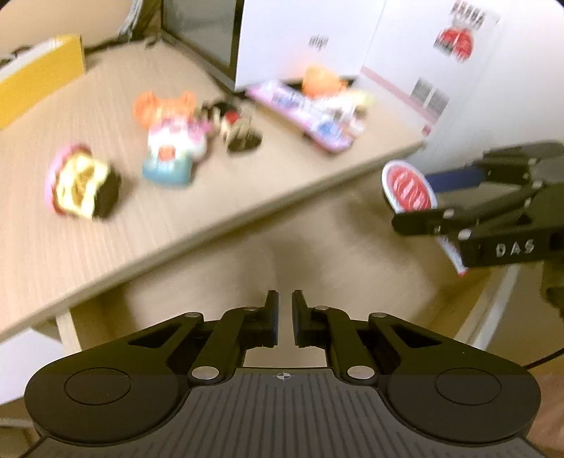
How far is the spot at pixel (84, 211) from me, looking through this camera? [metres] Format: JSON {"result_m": 0.134}
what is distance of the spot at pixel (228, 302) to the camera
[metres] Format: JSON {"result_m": 0.247}
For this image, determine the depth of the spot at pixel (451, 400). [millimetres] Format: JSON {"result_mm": 43}
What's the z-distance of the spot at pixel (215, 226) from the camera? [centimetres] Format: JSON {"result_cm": 17.2}
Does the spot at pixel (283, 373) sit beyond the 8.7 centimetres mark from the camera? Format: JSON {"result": false}
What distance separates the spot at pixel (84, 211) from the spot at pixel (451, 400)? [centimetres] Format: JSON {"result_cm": 20.1}
